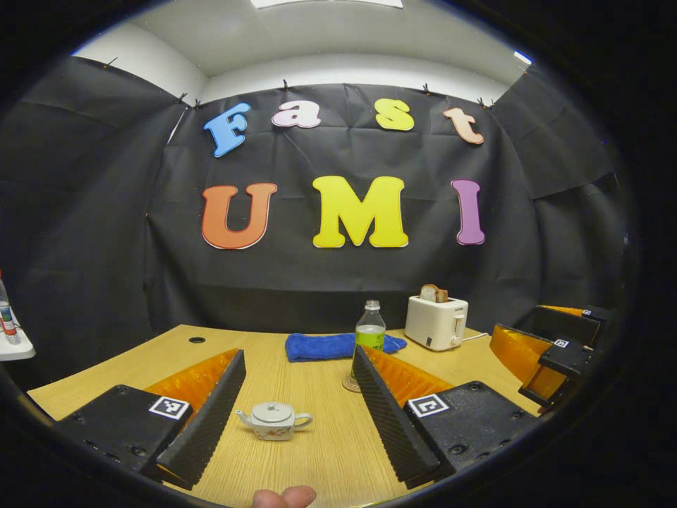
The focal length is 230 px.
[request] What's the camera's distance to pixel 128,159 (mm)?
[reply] About 540mm.
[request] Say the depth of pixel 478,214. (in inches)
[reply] About 30.3in.
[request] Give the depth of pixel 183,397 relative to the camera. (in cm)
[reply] Around 6.5cm.
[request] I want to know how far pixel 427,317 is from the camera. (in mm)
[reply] The depth is 588mm.
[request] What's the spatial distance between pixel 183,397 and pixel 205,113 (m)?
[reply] It's about 1.328m.
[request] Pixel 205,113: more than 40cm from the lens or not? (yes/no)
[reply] Yes.
